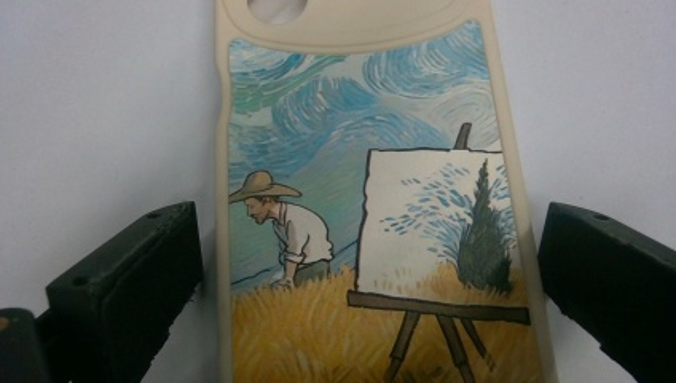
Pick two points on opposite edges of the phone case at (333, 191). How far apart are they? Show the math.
Physical size ~ 8.2 cm
Edges: (217, 191), (523, 191)
Size in pixels = 523 - 217 = 306 px
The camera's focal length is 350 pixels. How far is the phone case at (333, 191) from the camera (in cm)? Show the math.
Depth = focal length * physical size / size in pixels = 350 * 8.2 / 306 = 9.4 cm
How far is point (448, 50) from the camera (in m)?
0.099
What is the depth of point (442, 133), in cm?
9.4
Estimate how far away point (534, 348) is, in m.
0.083
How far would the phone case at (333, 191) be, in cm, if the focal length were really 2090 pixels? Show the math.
Depth = focal length * physical size / size in pixels = 2090 * 8.2 / 306 = 56.0 cm
